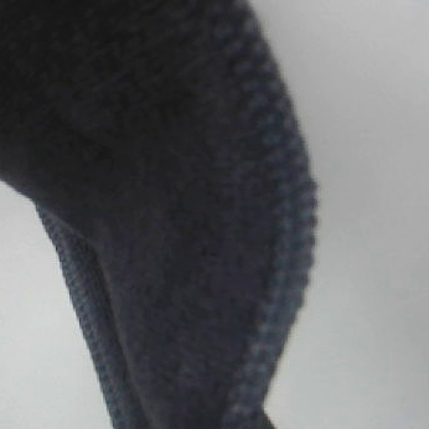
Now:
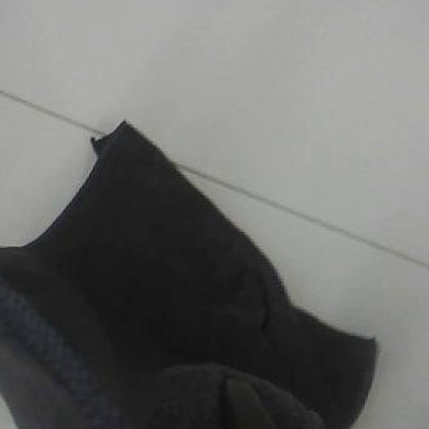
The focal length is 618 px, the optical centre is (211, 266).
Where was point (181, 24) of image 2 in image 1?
out of view
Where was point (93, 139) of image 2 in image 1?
out of view
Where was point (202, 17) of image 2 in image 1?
out of view
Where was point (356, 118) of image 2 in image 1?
out of view
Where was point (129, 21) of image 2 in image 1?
out of view
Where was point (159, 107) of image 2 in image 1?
out of view
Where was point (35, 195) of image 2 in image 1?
out of view
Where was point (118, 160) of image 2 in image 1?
out of view
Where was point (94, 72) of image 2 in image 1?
out of view
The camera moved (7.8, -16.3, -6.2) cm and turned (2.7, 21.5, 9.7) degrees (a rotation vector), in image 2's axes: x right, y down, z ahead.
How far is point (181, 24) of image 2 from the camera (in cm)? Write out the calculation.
Same point in image 1: out of view, so can't triangulate
Estimated depth ≈ 60.6 cm
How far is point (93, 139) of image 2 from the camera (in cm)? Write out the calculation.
Same point in image 1: out of view, so can't triangulate
Estimated depth ≈ 56.3 cm
